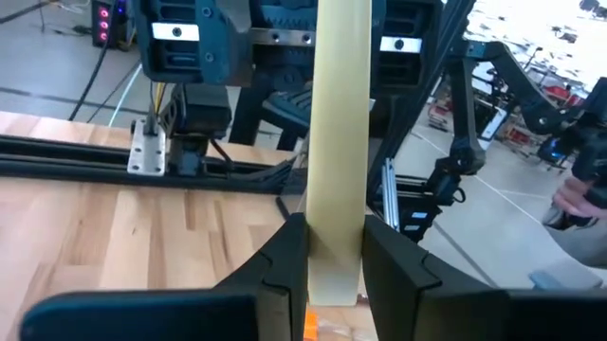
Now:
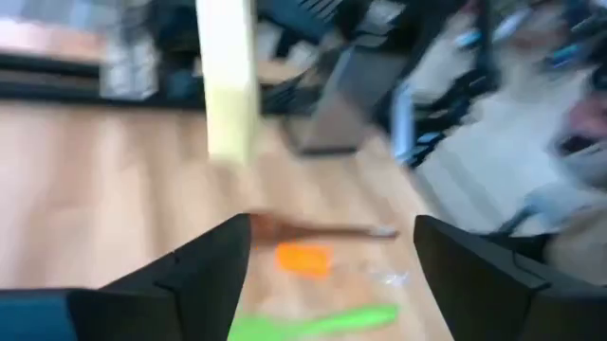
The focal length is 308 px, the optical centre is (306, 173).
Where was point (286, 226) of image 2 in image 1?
hidden
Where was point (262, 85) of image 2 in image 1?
[262, 166]
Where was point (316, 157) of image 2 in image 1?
hidden
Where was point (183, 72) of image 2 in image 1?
[193, 156]
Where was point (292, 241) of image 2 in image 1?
hidden
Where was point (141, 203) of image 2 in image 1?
[144, 261]
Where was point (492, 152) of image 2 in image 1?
[503, 239]
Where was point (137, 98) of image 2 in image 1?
[156, 174]
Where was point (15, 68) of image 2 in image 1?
[58, 152]
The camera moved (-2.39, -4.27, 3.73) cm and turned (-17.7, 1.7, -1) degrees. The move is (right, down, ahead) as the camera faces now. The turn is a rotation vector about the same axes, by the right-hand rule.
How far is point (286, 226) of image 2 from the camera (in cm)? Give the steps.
Same point in image 1: hidden, so can't triangulate
Estimated depth ≈ 36.4 cm
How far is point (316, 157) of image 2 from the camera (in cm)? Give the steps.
Same point in image 1: hidden, so can't triangulate
Estimated depth ≈ 47.0 cm
